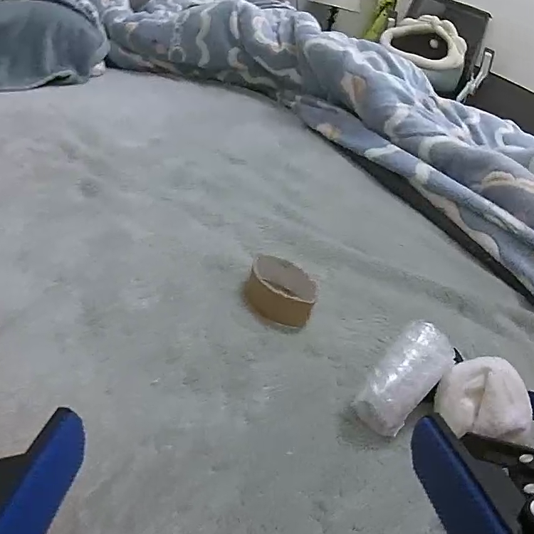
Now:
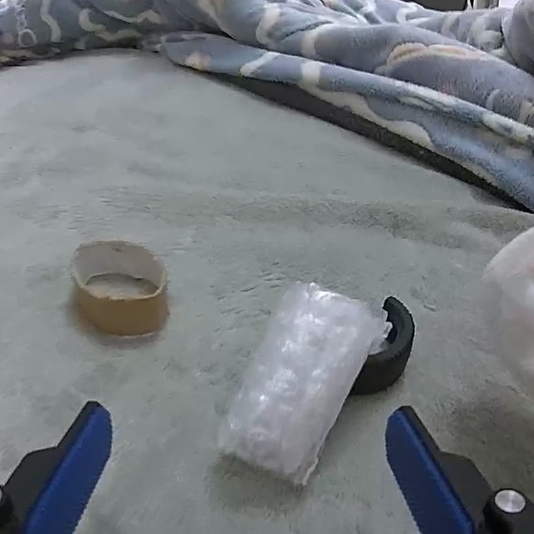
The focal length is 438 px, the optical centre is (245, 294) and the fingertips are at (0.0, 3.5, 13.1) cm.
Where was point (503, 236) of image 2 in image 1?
[531, 335]
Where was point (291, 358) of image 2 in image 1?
[413, 360]
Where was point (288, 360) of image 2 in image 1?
[411, 360]
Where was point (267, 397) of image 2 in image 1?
[397, 377]
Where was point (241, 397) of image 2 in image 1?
[378, 374]
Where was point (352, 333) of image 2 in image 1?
[444, 359]
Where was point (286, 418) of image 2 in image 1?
[403, 393]
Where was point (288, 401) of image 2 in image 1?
[407, 384]
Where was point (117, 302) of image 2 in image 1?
[286, 299]
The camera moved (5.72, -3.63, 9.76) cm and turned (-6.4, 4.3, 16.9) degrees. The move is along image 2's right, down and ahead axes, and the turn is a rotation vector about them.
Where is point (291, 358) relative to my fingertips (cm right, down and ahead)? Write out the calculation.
In image 1: (413, 360)
Lens distortion: noticeable, but triangulation still works here
Corrected for the turn = (413, 360) rotated by (6.4, -4.3, -16.9) degrees = (380, 265)
Parallax in y = 265 - 358 = -93 px
Pixels from centre = 265 - 294 = -29 px
Depth = (focal length × move down - pixels from centre × move ahead) / parallax = (438 × (-3.63) - (-29) × 9.76) / (-93) = (-1589.94 - (-283.04)) / (-93) = -1306.9 / (-93) = 14.1 cm
Right of the camera = (x - centre x) × depth / focal length = (291 - 245) × 14.1 / 438 = 1.5 cm
Down from the camera = (y - centre y) × depth / focal length = (358 - 294) × 14.1 / 438 = 2.1 cm
Offset = (right, down, depth) - fingertips = (1.5, 2.1, 14.1) - (0.0, 3.5, 13.1) = (1.5, -1.4, 1.0) cm
Would the fingertips close on that exact spot? maybe
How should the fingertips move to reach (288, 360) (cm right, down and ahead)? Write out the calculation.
In image 1: (411, 360)
Lens distortion: small
Corrected for the turn = (411, 360) rotated by (6.4, -4.3, -16.9) degrees = (379, 266)
Parallax in y = 266 - 360 = -94 px
Pixels from centre = 266 - 294 = -28 px
Depth = (focal length × move down - pixels from centre × move ahead) / parallax = (438 × (-3.63) - (-28) × 9.76) / (-94) = (-1589.94 - (-273.28)) / (-94) = -1316.66 / (-94) = 14.0 cm
Right of the camera = (x - centre x) × depth / focal length = (288 - 245) × 14.0 / 438 = 1.4 cm
Down from the camera = (y - centre y) × depth / focal length = (360 - 294) × 14.0 / 438 = 2.1 cm
Offset = (right, down, depth) - fingertips = (1.4, 2.1, 14.0) - (0.0, 3.5, 13.1) = (1.4, -1.4, 0.9) cm
Would the fingertips close on that exact spot? maybe
